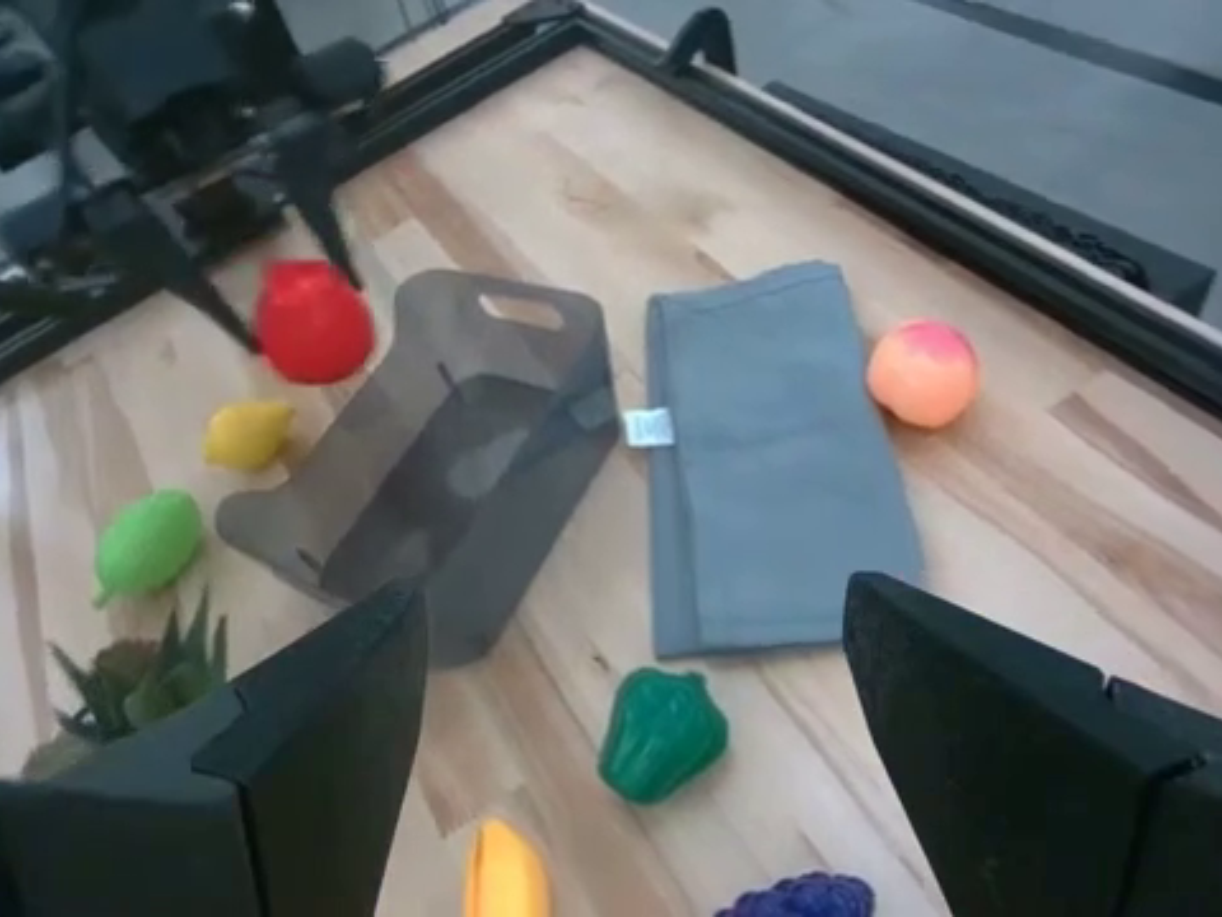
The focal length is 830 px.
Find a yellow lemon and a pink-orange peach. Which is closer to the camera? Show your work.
Yellow lemon: at (248, 424), depth ≈ 51.7 cm
Pink-orange peach: at (922, 360), depth ≈ 39.6 cm
Compare the depths: 39.6 < 51.7
Answer: pink-orange peach
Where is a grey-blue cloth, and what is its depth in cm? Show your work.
Position in the image: (775, 482)
Edges: (650, 467), (889, 447)
Apparent size = √((889 - 650)² + (467 - 447)²) = 240 px
Actual size ≈ 12.0 cm
Depth = focal length · actual size / apparent size = 830 · 12.0 / 240 = 41.5 cm
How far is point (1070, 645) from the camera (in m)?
0.34
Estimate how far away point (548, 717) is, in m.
0.39
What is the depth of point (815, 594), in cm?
37.1
